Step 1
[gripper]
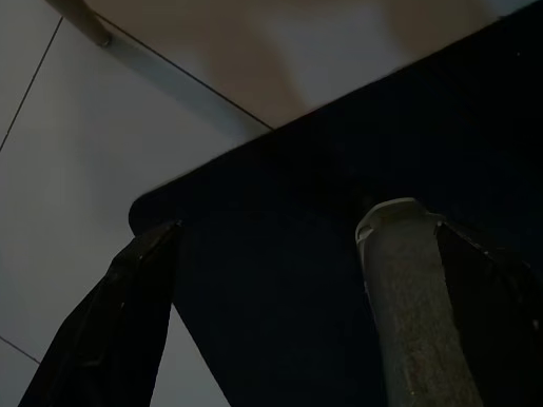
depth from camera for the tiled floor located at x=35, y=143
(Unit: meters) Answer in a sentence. The distance from the camera to the tiled floor located at x=35, y=143 is 0.567 m.
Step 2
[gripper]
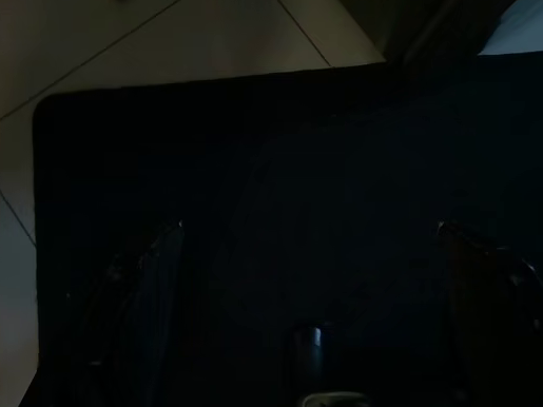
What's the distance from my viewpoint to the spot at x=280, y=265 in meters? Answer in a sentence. The spot at x=280, y=265 is at a depth of 0.636 m.
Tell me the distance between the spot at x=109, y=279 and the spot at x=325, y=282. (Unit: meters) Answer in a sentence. distance from the spot at x=109, y=279 to the spot at x=325, y=282 is roughly 0.577 m
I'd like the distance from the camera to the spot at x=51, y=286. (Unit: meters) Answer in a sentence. The range from the camera to the spot at x=51, y=286 is 0.626 m.
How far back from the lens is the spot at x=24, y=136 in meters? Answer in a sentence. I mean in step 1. The camera sees the spot at x=24, y=136 at a depth of 0.566 m.
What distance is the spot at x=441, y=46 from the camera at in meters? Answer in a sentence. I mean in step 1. Relative to the camera, the spot at x=441, y=46 sits at a depth of 0.505 m.
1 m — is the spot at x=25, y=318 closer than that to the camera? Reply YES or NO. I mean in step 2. YES
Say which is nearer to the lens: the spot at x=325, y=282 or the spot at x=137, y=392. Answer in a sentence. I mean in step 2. Of the spot at x=325, y=282 and the spot at x=137, y=392, the camera is closer to the spot at x=137, y=392.
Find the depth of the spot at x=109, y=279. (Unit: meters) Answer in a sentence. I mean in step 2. The spot at x=109, y=279 has a depth from the camera of 0.078 m.
